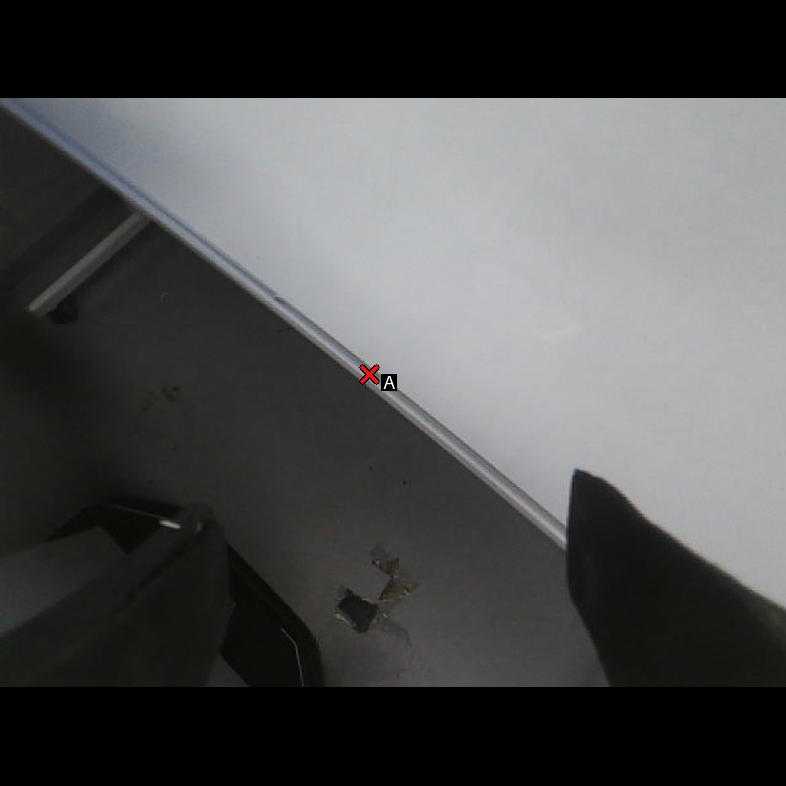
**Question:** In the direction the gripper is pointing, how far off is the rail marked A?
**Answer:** 352 mm or so.

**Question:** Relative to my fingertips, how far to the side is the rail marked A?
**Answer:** 22 mm to the left.

